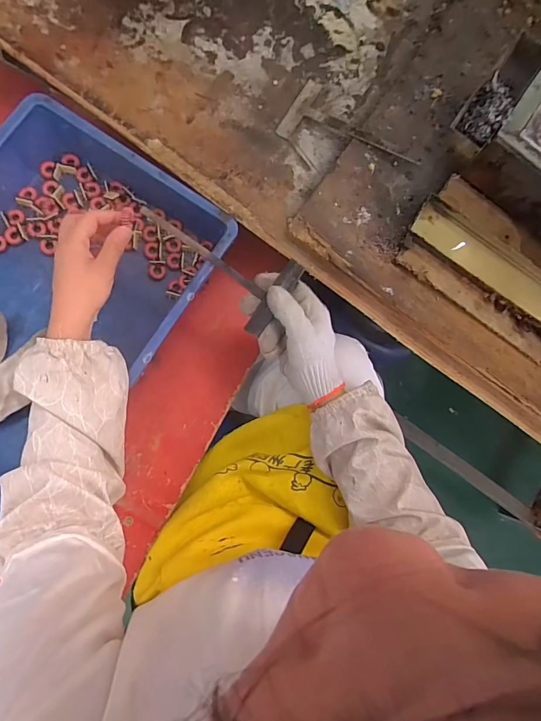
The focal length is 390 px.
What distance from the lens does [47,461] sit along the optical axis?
1.142 ft

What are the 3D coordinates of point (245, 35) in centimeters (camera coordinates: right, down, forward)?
(-3.2, -42.3, 50.4)

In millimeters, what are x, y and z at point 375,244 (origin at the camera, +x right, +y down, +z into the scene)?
(128, -141, 471)

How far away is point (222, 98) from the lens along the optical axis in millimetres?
487

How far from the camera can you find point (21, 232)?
49.7 centimetres

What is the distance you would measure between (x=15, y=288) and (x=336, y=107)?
1.574 feet

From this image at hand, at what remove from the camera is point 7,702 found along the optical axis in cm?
17.5

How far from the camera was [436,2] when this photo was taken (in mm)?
551

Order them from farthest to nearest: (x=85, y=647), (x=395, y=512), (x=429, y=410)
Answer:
(x=429, y=410) > (x=395, y=512) > (x=85, y=647)

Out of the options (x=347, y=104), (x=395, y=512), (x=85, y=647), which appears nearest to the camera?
(x=85, y=647)

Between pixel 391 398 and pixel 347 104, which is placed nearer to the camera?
pixel 347 104

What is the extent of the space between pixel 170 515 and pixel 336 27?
684 millimetres

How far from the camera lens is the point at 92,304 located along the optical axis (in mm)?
396

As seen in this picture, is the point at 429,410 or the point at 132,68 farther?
the point at 429,410

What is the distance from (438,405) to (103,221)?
121.6 centimetres

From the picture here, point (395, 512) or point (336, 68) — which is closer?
point (395, 512)

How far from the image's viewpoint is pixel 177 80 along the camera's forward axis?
0.481m

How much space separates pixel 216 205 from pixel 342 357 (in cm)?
24.0

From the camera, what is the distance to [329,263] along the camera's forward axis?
46.7 centimetres

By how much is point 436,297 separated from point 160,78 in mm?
434

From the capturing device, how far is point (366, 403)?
1.344 feet

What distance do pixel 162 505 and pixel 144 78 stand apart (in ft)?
1.749

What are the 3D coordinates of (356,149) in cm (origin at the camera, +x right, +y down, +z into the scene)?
(10.7, -26.2, 48.2)
